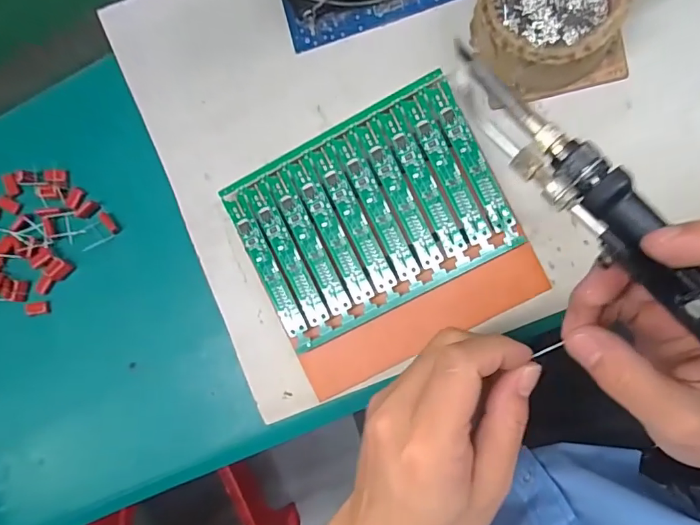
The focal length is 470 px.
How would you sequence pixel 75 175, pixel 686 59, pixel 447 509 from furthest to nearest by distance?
pixel 75 175, pixel 686 59, pixel 447 509

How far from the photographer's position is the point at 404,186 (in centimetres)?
30.3

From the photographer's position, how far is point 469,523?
0.201 meters

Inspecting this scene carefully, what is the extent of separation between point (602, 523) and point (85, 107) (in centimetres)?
47.7

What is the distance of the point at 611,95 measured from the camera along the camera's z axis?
0.917 ft

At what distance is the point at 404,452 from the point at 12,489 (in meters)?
0.357

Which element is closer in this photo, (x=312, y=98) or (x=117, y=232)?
(x=312, y=98)

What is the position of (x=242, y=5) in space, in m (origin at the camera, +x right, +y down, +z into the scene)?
(-0.068, -0.172, 0.351)

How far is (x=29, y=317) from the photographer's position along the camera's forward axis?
386mm

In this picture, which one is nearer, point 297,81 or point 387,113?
point 387,113

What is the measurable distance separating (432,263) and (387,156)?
0.074m

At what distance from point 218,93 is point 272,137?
51 millimetres

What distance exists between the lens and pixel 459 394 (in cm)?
18.8

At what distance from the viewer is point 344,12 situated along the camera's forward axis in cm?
33.3

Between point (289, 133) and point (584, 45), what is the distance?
0.638 feet

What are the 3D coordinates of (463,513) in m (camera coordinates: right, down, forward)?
(0.052, 0.113, 0.196)

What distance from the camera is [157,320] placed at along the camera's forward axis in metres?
0.389

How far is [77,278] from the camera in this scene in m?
0.384

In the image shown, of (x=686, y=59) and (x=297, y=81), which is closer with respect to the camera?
(x=686, y=59)

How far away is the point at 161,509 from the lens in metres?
1.112

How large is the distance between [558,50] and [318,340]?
0.225 m

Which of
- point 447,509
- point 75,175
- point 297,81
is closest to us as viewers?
point 447,509

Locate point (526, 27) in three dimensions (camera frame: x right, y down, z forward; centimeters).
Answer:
(11.4, -14.8, 29.5)
